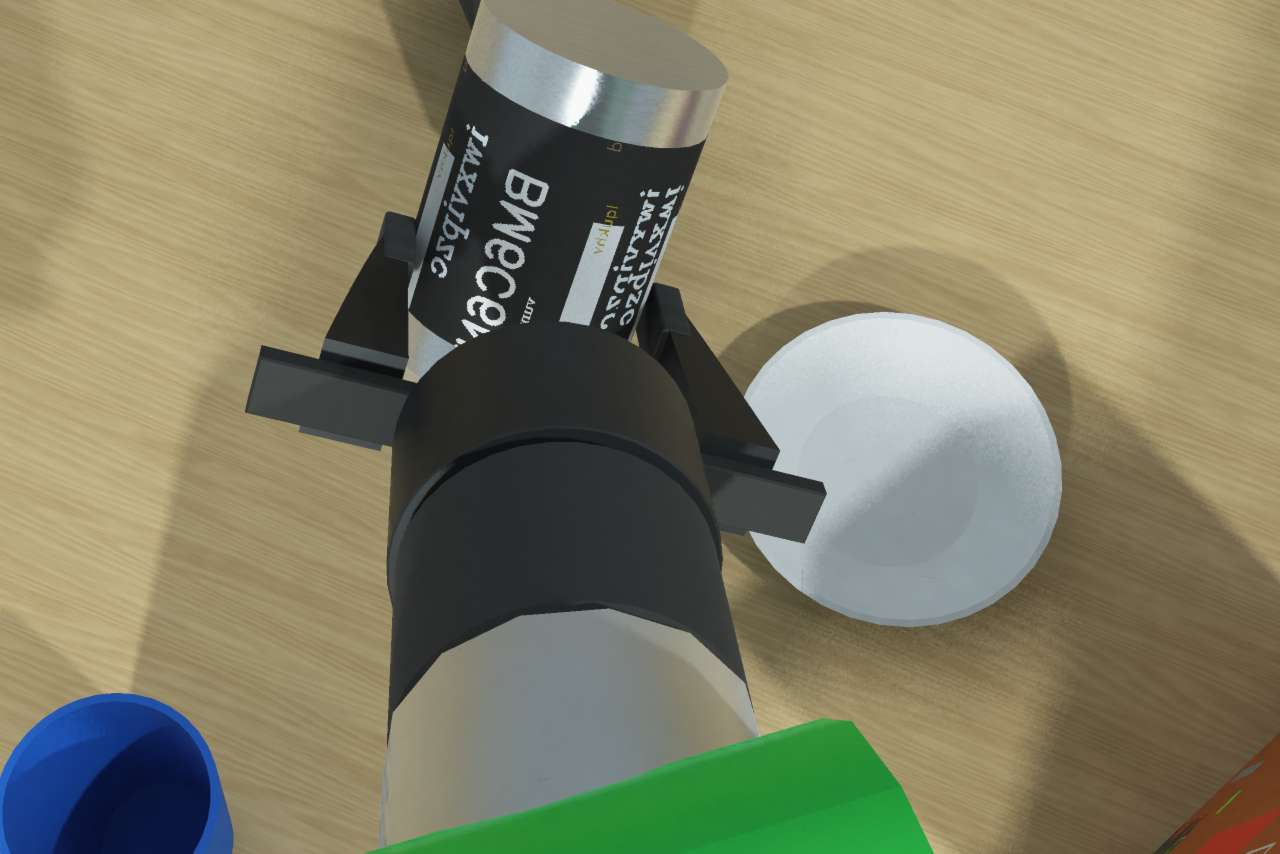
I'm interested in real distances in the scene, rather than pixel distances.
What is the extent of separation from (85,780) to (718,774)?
483 millimetres

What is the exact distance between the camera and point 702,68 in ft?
1.43

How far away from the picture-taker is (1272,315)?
0.80 metres

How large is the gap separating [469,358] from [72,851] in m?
0.38

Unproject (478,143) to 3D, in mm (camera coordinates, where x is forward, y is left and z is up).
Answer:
(425, 39, 68)

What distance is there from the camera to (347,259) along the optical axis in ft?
2.58

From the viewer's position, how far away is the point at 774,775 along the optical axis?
23.1cm

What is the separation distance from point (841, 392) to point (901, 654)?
117 millimetres

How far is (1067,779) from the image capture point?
28.39 inches

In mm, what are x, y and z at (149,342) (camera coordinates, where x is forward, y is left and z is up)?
(769, 214, 37)

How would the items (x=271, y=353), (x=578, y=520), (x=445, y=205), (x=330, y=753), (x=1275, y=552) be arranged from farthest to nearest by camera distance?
(x=1275, y=552), (x=330, y=753), (x=445, y=205), (x=271, y=353), (x=578, y=520)

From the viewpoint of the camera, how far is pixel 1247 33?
0.86m

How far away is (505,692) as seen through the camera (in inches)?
10.52

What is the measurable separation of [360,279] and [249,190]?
41.1 centimetres

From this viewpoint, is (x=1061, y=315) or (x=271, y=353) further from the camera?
(x=1061, y=315)

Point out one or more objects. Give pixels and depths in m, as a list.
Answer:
- bottle (557, 171): 0.418 m

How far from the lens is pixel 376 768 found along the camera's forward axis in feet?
2.32

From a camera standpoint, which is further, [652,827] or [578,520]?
[578,520]
